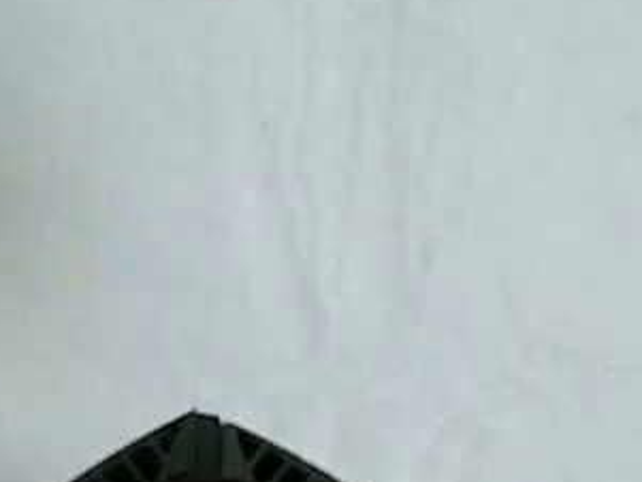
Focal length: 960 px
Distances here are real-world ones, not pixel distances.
How far off is the spot at (527, 288) from the spot at (344, 56)? No need to be exact. 6 cm
The spot at (214, 186) is how far from the camera? No need to be exact. 18 cm
What's the straight distance from the spot at (429, 480) over to the spot at (261, 71)? No need to be exact. 9 cm
I'd like to know the distance between the spot at (214, 186) and the spot at (205, 387). No need to be exact. 4 cm
Say the depth of the spot at (527, 288). No need to be exact. 18 cm
please estimate depth for the spot at (344, 56)
No need to be exact. 18 cm
What is the distance between the camera and the spot at (205, 387)? No need to be exact. 19 cm
Give the depth of the spot at (261, 71) relative to the camera. No need to be exact. 18 cm
